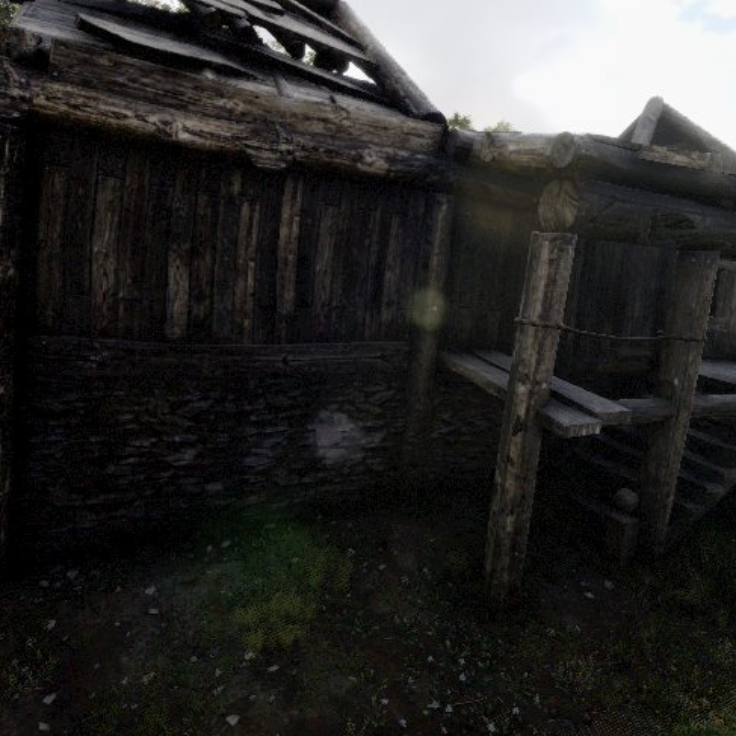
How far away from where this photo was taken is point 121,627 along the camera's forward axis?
4.83 metres

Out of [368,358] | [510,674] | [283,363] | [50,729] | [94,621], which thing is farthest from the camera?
[368,358]

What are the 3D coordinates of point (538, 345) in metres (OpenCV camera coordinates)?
(1.73, -0.23, 4.81)

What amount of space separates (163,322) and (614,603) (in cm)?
610

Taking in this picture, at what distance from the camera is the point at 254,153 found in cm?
545

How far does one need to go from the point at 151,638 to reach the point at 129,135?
4.98 m

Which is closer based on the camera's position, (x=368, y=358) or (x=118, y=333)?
(x=118, y=333)

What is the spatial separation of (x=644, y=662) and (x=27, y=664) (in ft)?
18.6

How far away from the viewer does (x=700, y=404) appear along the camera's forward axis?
5.97 meters

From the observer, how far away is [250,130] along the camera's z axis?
5430mm

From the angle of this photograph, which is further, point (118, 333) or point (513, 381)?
point (118, 333)

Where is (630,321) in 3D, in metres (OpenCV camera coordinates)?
(4.64, -0.83, 8.32)

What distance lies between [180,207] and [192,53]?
6.03 ft

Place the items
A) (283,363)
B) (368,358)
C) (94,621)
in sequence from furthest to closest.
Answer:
1. (368,358)
2. (283,363)
3. (94,621)

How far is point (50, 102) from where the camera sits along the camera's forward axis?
473cm

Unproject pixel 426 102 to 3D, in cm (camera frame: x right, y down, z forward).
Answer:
(80, -357, 642)

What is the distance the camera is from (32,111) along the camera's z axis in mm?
4728

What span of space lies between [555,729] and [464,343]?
458 cm

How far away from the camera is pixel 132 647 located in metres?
4.63

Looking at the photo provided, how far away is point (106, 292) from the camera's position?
17.4 feet

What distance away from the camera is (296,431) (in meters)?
6.37

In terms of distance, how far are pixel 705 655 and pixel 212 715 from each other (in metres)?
4.77

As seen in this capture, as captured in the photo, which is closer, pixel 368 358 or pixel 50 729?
pixel 50 729
